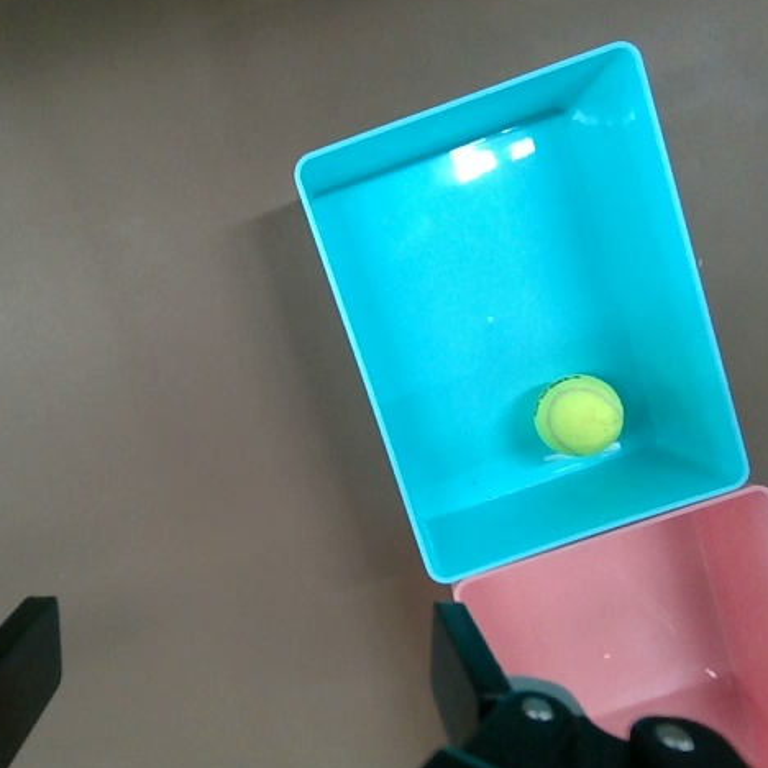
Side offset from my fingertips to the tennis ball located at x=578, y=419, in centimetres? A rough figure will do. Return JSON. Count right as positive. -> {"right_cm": 24}
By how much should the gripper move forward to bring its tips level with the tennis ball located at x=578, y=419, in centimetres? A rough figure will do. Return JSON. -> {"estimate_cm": 33}
